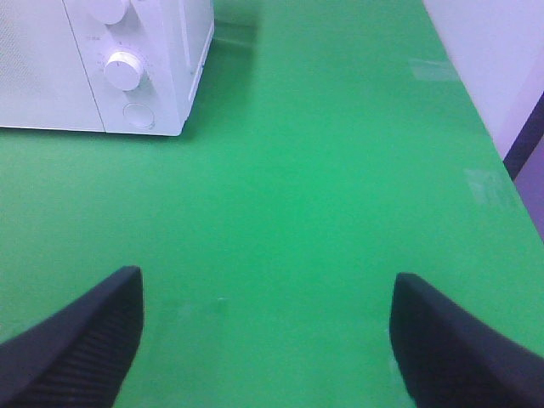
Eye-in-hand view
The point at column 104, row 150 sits 513 mm from the camera.
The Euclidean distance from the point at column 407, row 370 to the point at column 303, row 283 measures 301 mm.
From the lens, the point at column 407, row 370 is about 106 mm away.
